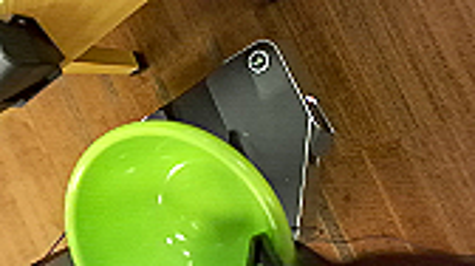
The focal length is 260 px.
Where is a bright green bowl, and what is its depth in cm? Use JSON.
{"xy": [171, 202], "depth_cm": 17.1}
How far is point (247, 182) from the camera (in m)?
0.131
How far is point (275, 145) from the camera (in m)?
0.663
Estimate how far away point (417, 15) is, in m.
0.752
